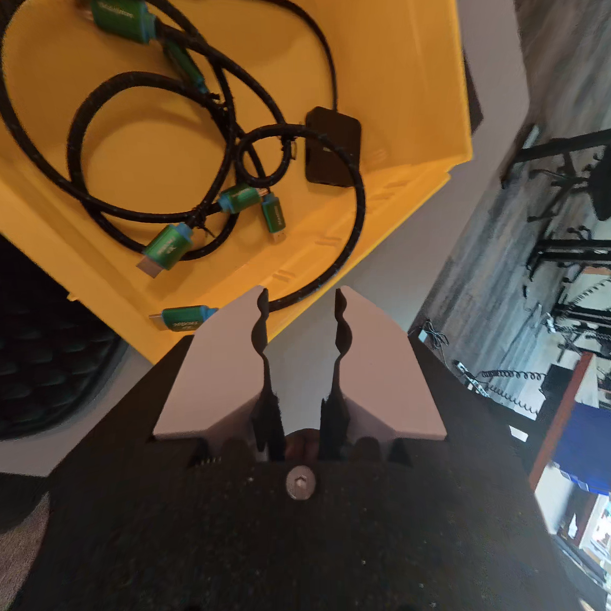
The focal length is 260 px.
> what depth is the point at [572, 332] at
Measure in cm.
314.0 centimetres
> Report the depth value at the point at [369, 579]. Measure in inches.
1.5 inches
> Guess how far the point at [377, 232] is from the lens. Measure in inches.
7.3 inches
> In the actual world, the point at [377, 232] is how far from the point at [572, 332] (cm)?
438.1 centimetres
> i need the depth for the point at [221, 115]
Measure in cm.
18.3 centimetres
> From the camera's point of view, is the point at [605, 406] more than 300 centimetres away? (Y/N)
Y
